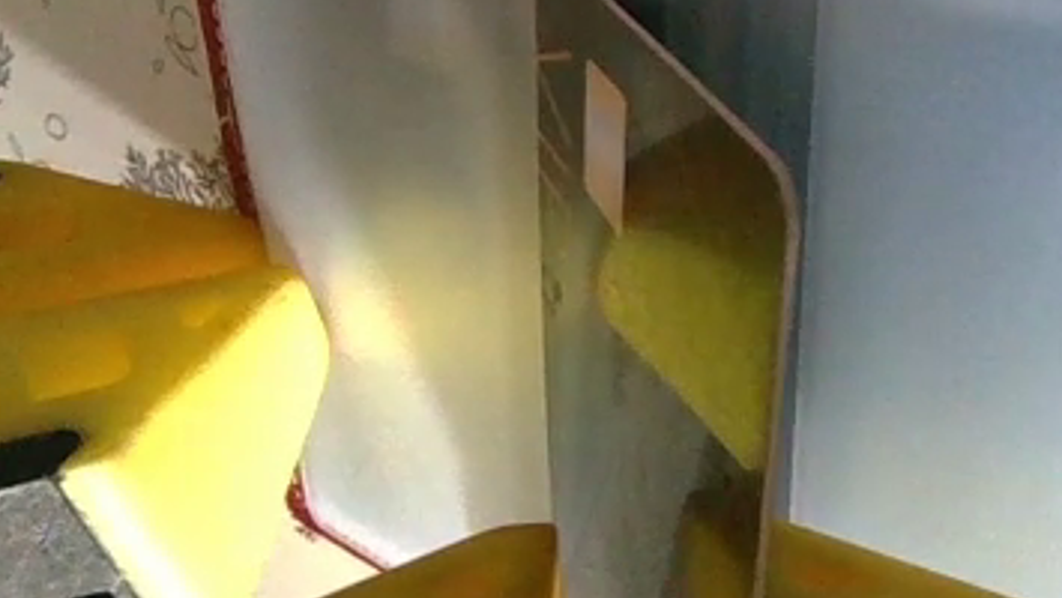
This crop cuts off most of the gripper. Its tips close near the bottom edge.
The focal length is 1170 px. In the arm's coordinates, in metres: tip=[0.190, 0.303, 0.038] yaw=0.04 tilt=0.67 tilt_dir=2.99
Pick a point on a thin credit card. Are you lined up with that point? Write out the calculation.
Thin credit card: pixel (665, 204)
Going straight down, the gripper lands at: (644, 577)
Gap right in the image: about 0.001 m
Gap up in the image: about 0.033 m
Image right, in the arm's axes = (cos(yaw), sin(yaw)) = (cos(0.04), sin(0.04)) = (0.999, 0.040)
Image up, in the arm's axes = (-sin(yaw), cos(yaw)) = (-0.040, 0.999)
Move = gap right * image right + gap up * image up = 0.001 * (0.999, 0.040) + 0.033 * (-0.040, 0.999) = (0.000, 0.033) m
Target = tip + move = (0.190, 0.303) + (0.000, 0.033) = (0.190, 0.336) m
Distance to move = sqrt(0.000^2 + 0.033^2) = 0.033 m
Lined up (within 0.02 m)? 0.033 >= 0.02, so no
